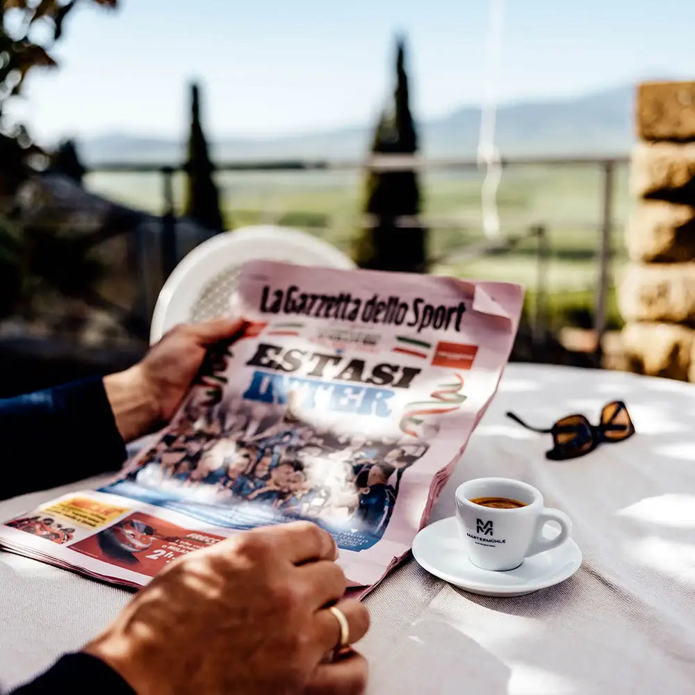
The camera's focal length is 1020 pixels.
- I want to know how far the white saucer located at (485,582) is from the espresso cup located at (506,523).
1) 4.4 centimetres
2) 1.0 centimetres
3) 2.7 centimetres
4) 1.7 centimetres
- 1) 4.4 centimetres
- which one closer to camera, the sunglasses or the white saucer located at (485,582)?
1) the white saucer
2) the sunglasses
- 1) the white saucer
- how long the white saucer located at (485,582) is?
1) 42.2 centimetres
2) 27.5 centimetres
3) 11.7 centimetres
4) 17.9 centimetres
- 3) 11.7 centimetres
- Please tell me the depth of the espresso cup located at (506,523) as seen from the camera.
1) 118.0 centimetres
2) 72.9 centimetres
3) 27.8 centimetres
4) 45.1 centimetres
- 2) 72.9 centimetres
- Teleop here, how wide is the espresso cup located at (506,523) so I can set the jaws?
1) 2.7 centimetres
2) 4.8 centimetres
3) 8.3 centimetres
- 3) 8.3 centimetres
